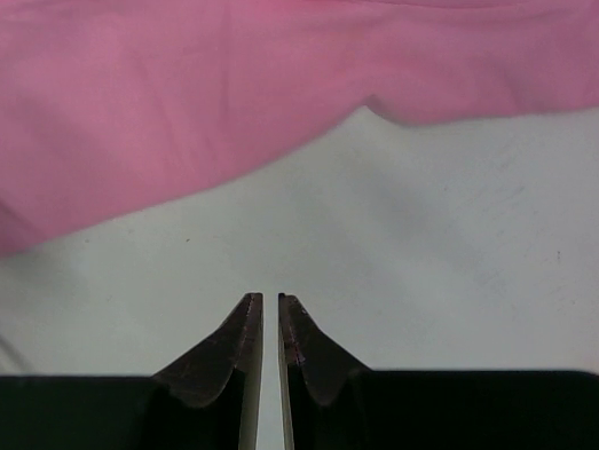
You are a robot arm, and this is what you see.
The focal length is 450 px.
depth of pixel x=109, y=353
Answer:
30.4 centimetres
depth of pixel x=97, y=347
Answer:
30.1 centimetres
depth of pixel x=151, y=220
Answer:
27.8 centimetres
depth of pixel x=251, y=184
Answer:
28.2 centimetres
depth of pixel x=121, y=198
Answer:
27.0 centimetres
